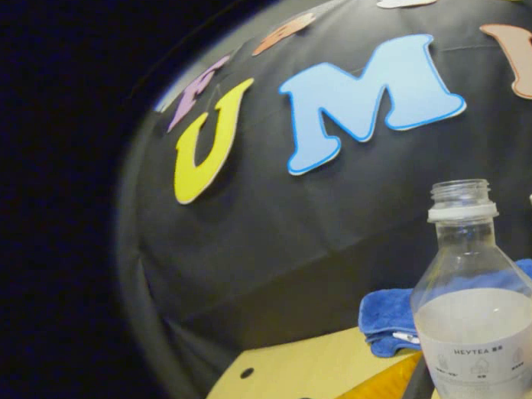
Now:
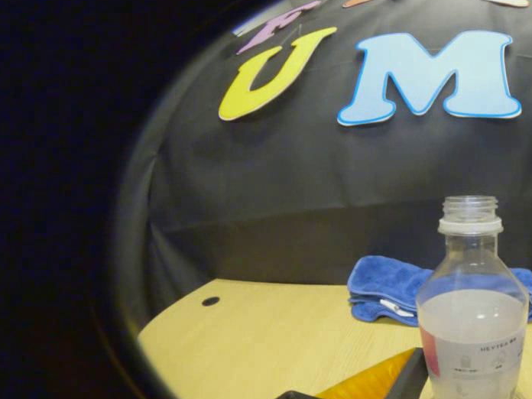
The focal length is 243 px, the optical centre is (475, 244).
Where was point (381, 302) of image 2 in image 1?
[395, 335]
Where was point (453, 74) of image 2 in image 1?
[385, 89]
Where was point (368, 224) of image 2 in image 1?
[358, 261]
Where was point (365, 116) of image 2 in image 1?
[314, 159]
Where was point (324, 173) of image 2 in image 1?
[298, 225]
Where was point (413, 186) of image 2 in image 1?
[386, 212]
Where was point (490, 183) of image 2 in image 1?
hidden
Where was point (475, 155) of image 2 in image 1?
[435, 163]
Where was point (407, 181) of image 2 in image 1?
[379, 209]
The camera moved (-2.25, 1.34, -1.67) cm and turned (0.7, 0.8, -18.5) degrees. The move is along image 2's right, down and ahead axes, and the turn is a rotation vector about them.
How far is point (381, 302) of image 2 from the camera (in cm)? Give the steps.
In image 1: (395, 335)
Lens distortion: too large to triangulate
Estimated depth ≈ 35.9 cm
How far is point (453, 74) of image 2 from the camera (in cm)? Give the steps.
In image 1: (385, 89)
Lens distortion: too large to triangulate
Estimated depth ≈ 40.2 cm
